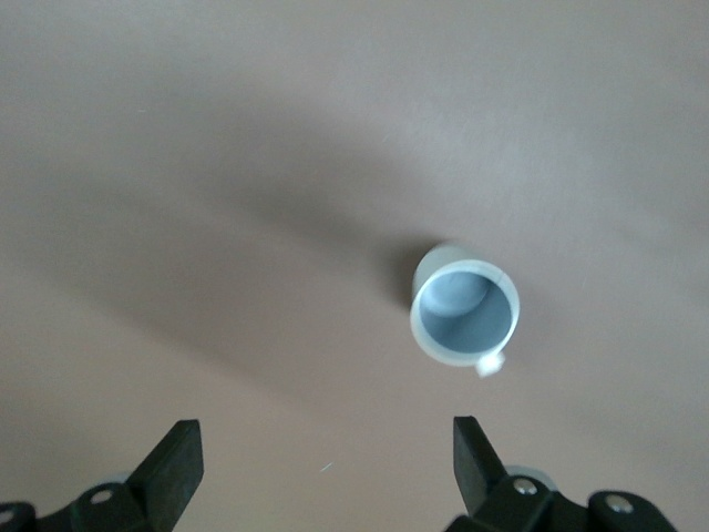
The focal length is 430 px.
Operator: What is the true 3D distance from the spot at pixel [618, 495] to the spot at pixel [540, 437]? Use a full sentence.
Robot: A straight line from the spot at pixel [618, 495] to the spot at pixel [540, 437] would be 16.2 inches long.
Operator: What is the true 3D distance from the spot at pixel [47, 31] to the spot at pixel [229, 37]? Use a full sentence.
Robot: A straight line from the spot at pixel [47, 31] to the spot at pixel [229, 37] would be 7.1 inches long.
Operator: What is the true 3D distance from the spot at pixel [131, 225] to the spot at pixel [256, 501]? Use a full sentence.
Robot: A straight line from the spot at pixel [131, 225] to the spot at pixel [256, 501] would be 14.3 inches long.
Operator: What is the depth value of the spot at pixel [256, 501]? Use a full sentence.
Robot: Measured from the camera, the spot at pixel [256, 501] is 20.8 inches away.
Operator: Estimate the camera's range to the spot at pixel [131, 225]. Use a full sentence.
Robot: Judging by eye, the spot at pixel [131, 225] is 17.7 inches from the camera.
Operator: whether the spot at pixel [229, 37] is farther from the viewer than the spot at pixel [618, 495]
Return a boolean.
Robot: true
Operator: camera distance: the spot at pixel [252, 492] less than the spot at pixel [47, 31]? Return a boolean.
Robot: false
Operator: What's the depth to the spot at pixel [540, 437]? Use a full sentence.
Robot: The estimated depth of the spot at pixel [540, 437] from the camera is 18.2 inches.
